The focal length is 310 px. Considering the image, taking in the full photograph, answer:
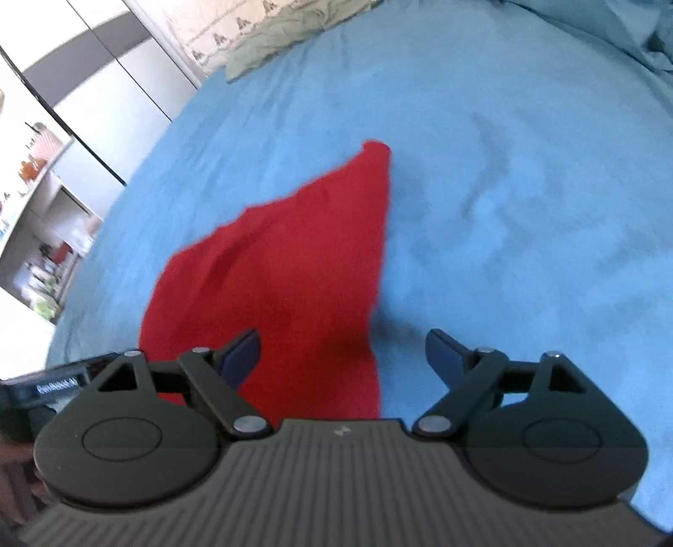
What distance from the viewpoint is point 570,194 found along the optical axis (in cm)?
19.6

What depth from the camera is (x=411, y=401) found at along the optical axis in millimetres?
170

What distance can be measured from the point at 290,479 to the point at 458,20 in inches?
29.16

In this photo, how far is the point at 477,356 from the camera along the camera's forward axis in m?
0.095

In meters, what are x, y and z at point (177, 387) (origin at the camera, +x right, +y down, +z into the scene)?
(-0.051, 0.037, 0.082)

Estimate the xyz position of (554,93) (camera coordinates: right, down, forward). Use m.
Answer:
(0.241, -0.198, 0.251)

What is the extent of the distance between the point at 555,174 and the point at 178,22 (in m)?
1.782

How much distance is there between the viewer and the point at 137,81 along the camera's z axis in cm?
103.5

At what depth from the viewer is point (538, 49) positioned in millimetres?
298

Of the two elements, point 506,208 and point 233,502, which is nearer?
point 233,502

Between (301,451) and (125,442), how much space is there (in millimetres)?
36

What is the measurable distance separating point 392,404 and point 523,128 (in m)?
0.281

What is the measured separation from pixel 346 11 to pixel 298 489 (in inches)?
45.65

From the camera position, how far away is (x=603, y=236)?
16.6 centimetres

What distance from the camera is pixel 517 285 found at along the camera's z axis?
182mm

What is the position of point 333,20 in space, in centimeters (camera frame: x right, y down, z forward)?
(-2.6, -83.4, 81.1)

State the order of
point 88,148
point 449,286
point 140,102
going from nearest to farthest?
point 449,286
point 88,148
point 140,102

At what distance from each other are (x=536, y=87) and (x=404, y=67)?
0.241 m

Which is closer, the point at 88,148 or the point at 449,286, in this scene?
the point at 449,286

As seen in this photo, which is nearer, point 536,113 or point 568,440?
point 568,440

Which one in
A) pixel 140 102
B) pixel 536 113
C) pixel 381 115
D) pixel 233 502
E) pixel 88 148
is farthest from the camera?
pixel 140 102

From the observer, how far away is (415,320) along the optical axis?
19.9 centimetres

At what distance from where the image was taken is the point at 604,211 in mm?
172
